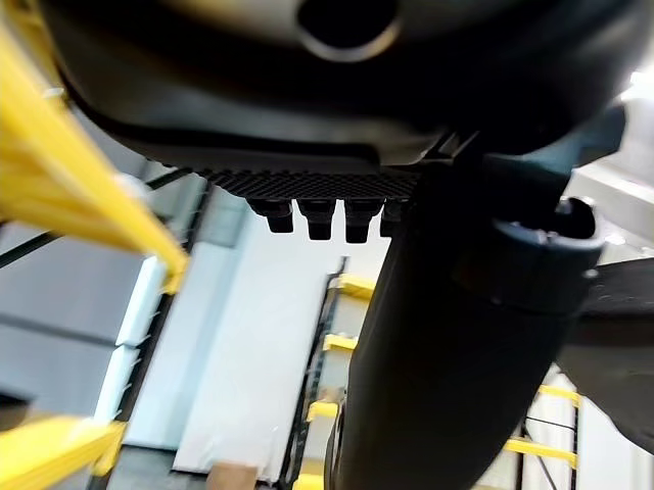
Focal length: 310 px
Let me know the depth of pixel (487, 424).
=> approx. 7.4 cm
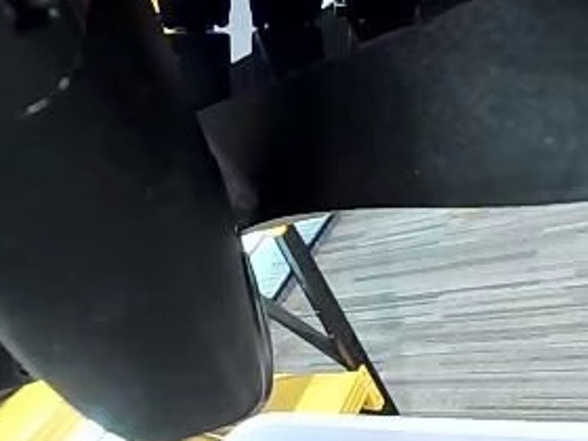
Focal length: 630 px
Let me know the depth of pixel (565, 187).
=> approx. 9.3 cm
